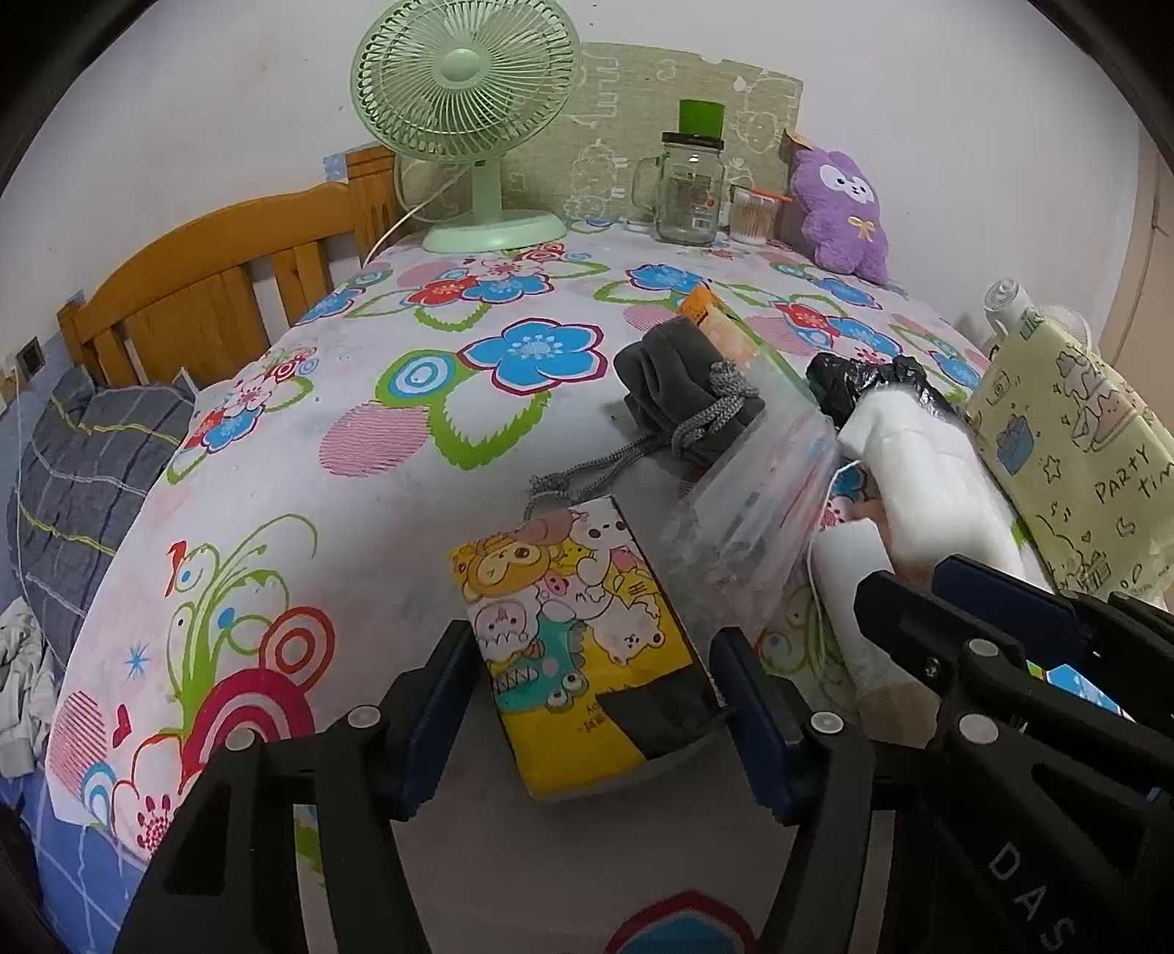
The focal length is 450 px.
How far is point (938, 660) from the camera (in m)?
0.068
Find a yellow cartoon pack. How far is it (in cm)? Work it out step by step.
Location: (580, 646)
Endpoints: (491, 683), (676, 614)
Size in pixels = sqrt((676 - 491)**2 + (683 - 614)**2) = 197 px
True size ~ 4.6 cm
Depth = focal length * true size / size in pixels = 450 * 4.6 / 197 = 10.5 cm
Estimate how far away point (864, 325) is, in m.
0.327
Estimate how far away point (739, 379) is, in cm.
15.0
